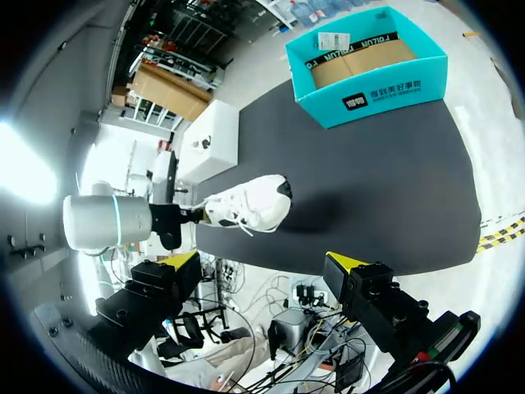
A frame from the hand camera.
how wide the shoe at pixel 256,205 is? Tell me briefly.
The physical width of the shoe at pixel 256,205 comes out to 100mm.
